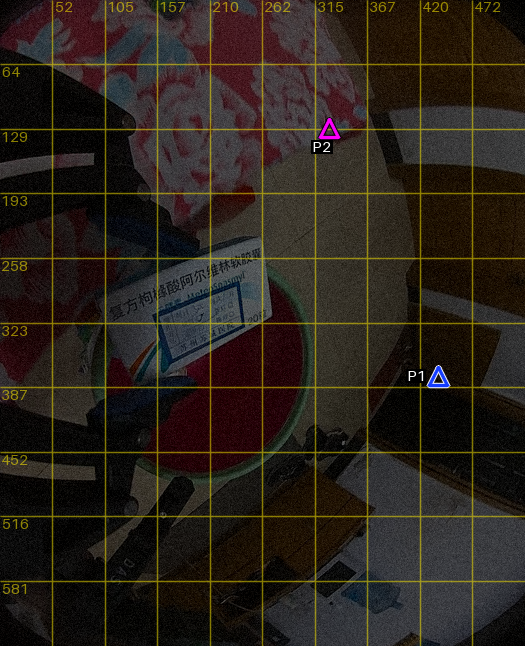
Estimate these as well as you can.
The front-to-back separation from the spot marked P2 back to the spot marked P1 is 179.9 centimetres.
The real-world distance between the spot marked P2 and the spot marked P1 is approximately 254.1 centimetres.
